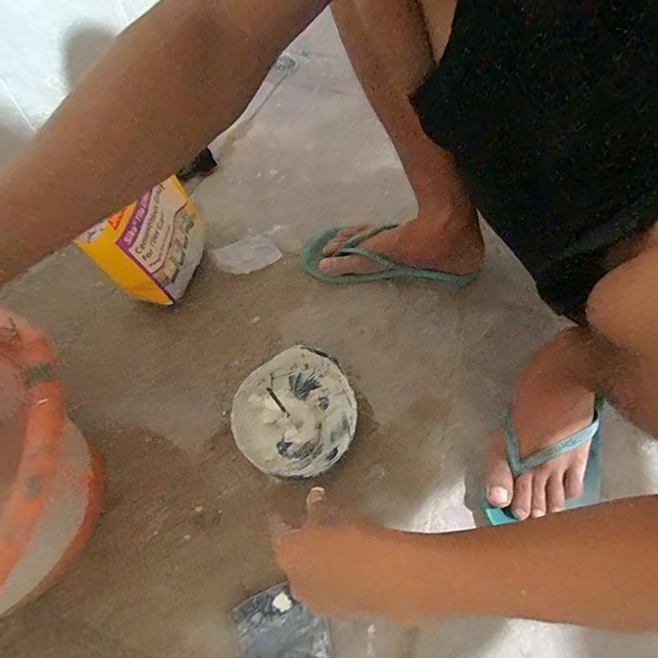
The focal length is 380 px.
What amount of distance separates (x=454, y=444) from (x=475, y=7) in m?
0.432

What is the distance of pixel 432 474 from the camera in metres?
0.438

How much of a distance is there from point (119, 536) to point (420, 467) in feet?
1.079

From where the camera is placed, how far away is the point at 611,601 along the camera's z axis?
0.211 meters

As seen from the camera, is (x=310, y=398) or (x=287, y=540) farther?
(x=310, y=398)

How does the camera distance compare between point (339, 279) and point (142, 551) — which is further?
point (339, 279)

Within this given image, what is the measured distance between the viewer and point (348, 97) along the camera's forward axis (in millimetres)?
842

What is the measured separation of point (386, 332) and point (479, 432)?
17.5 cm

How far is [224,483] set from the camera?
43.3cm

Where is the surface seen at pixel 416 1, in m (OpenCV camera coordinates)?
(0.078, -0.293, 0.344)

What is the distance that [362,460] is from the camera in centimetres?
44.3

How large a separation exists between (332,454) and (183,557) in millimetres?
182

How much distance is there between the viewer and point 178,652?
350 millimetres

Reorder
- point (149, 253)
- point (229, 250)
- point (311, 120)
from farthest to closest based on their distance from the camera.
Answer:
point (311, 120) → point (229, 250) → point (149, 253)

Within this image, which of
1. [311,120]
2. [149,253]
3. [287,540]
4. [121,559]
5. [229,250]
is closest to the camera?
[287,540]

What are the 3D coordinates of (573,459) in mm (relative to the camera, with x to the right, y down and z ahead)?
(261, 139, 410)

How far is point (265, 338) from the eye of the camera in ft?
1.749

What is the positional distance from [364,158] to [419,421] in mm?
523

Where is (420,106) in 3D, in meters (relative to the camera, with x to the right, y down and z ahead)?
(0.098, -0.239, 0.412)

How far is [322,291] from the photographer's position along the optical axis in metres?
0.576

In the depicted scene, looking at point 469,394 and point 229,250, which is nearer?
point 469,394

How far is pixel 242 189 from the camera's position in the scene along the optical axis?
696 millimetres

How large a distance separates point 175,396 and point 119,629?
0.767ft
